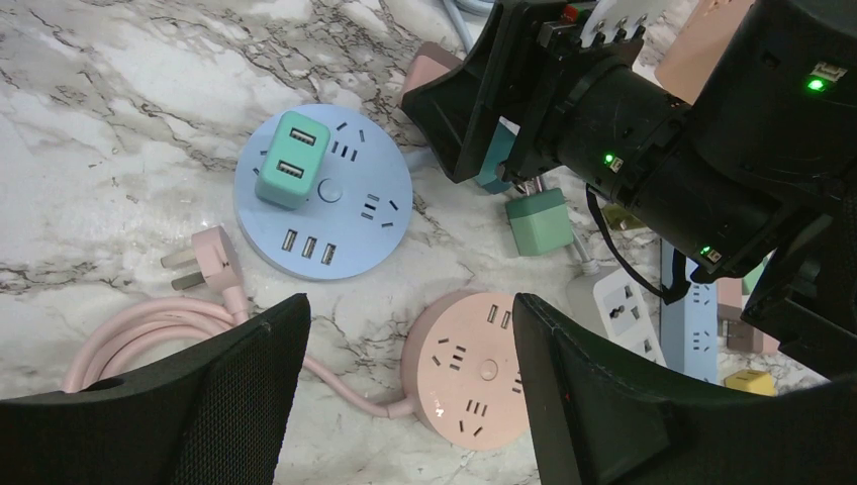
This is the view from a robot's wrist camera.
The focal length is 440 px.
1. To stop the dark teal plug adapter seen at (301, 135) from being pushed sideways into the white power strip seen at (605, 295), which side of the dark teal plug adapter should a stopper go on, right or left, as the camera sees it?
Right
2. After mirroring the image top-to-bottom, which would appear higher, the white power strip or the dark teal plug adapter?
The white power strip
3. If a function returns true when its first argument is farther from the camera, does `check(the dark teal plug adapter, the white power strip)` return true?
No
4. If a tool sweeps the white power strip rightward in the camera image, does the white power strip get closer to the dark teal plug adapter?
No
